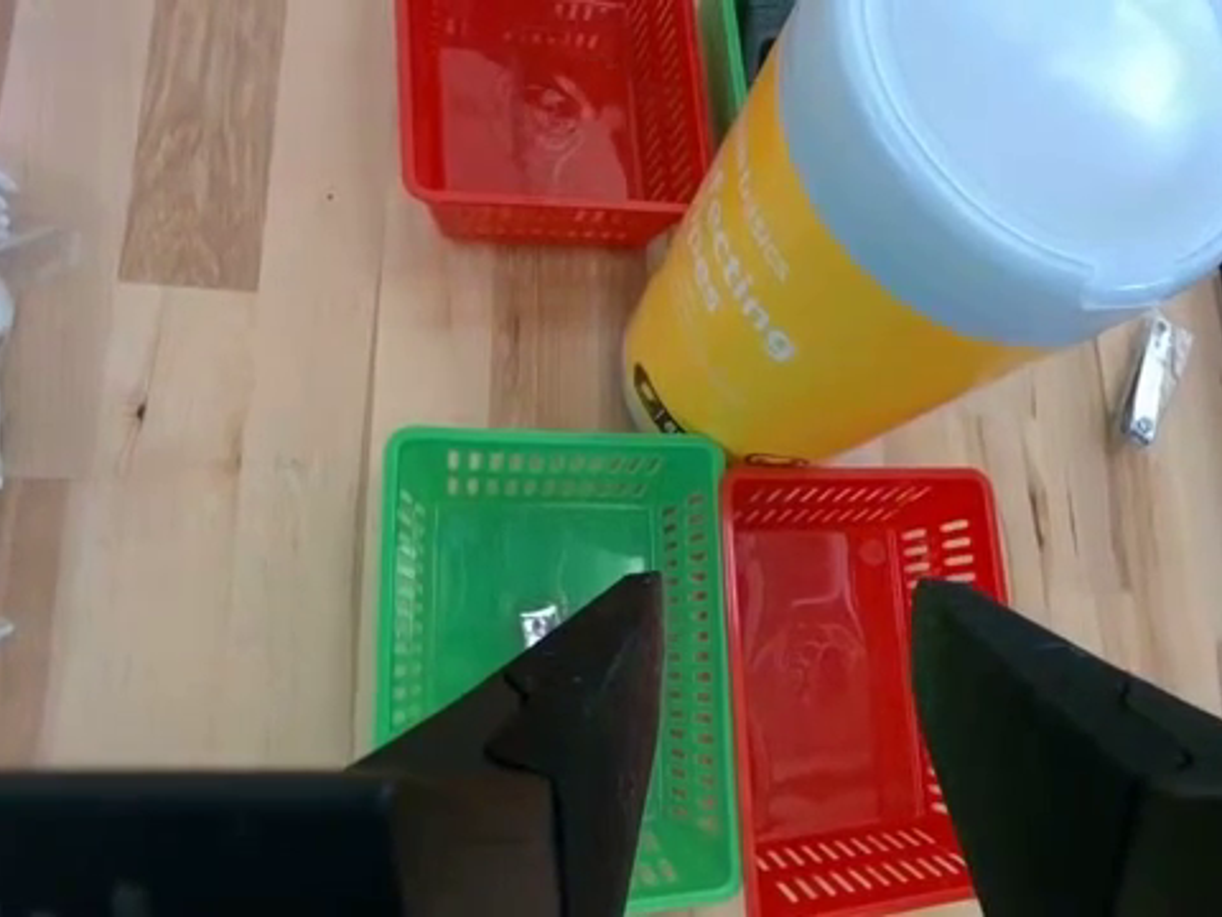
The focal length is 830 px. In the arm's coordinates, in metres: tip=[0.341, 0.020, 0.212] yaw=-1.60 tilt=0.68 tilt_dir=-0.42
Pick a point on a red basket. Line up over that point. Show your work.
Red basket: at (861, 640)
Where the gripper would land: (562, 655)
Gap right in the picture ~ 0.128 m
Gap up in the picture ~ 0.008 m
Picture right, in the arm's axes = (cos(yaw), sin(yaw)) = (cos(-1.60), sin(-1.60)) = (-0.029, -1.000)
Picture up, in the arm's axes = (-sin(yaw), cos(yaw)) = (1.000, -0.029)
Move = gap right * picture right + gap up * picture up = 0.128 * (-0.029, -1.000) + 0.008 * (1.000, -0.029) = (0.004, -0.128) m
New position = tip + move = (0.341, 0.020) + (0.004, -0.128) = (0.345, -0.108) m
Length of the move = sqrt(0.004**2 + (-0.128)**2) = 0.128 m
Lined up already (within 0.02 m)? 0.128 >= 0.02, so no
